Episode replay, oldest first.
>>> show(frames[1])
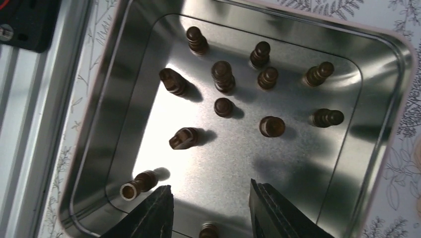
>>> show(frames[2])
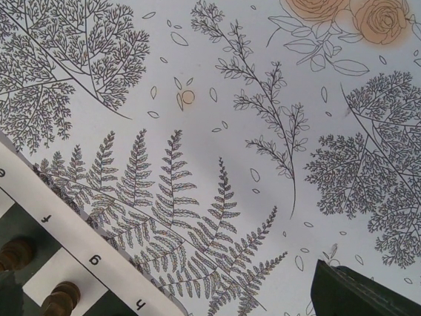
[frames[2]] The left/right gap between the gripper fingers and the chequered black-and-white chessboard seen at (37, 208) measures 7.9 centimeters to the left.
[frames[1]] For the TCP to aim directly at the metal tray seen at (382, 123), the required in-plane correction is 10.3 centimeters to the right and 1.4 centimeters up.
